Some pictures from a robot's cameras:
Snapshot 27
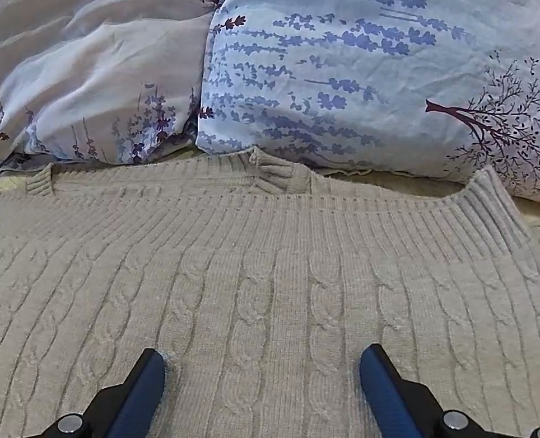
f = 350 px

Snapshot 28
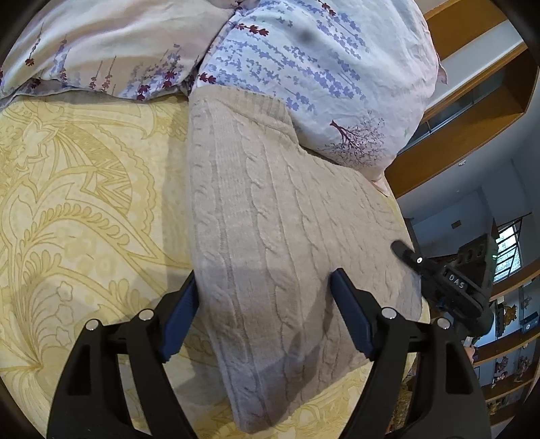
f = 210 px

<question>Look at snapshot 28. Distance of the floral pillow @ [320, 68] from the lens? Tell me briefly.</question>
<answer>It's 0.168 meters away.</answer>
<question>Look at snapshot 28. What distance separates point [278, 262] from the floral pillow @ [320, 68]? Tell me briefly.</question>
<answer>Roughly 0.197 meters.</answer>
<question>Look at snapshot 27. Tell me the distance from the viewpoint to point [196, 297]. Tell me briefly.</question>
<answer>That's 0.135 meters.</answer>
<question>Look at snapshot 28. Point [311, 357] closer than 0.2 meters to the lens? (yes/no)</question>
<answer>yes</answer>
